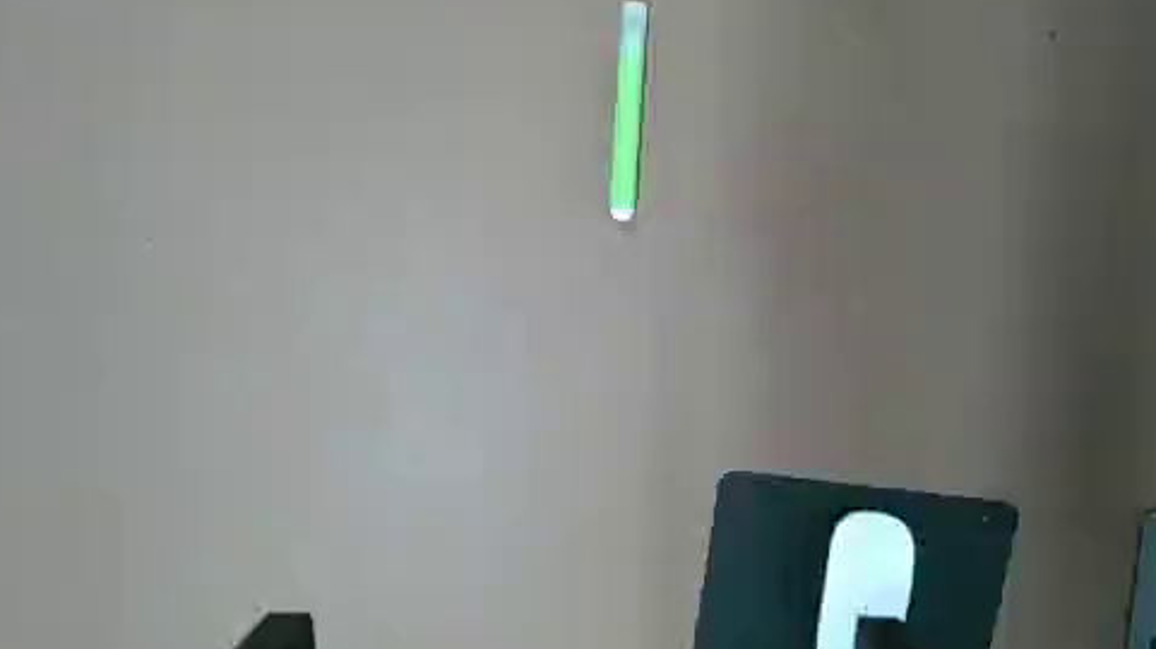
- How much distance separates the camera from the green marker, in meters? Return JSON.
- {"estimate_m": 0.586}
